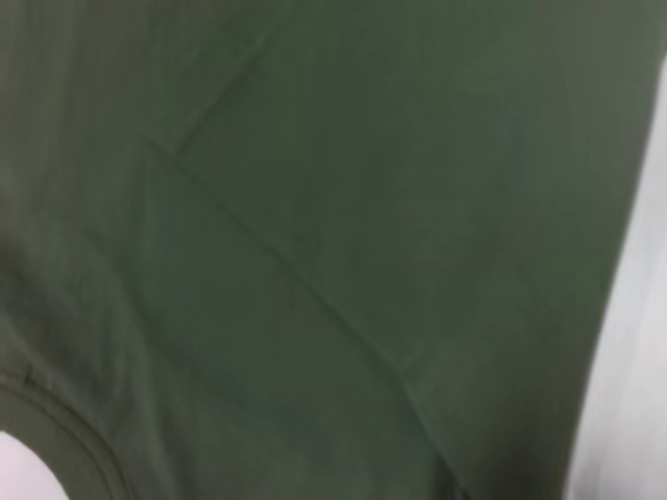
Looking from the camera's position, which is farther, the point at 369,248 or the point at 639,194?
the point at 369,248

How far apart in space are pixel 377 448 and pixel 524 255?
0.083 metres

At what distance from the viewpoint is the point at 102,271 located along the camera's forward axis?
0.877 ft

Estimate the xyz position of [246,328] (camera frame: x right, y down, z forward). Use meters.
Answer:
(-0.036, 0.029, 0.241)

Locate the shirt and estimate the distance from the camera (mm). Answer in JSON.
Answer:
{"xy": [314, 230], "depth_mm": 232}

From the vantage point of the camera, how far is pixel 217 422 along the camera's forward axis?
0.796 feet

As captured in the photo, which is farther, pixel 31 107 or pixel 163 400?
pixel 31 107

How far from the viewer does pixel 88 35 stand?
0.278 m

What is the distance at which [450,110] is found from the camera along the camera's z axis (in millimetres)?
215

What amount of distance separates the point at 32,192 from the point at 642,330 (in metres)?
0.251

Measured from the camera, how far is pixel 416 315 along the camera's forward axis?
8.53 inches

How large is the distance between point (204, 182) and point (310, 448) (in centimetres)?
11.0

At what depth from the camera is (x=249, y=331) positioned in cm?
24.0

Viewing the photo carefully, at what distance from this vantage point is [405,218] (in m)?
0.219

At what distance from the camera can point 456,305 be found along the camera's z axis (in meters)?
0.212

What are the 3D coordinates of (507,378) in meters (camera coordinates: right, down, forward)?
(0.054, 0.041, 0.205)

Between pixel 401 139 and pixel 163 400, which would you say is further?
pixel 163 400

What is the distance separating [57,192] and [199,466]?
133 millimetres
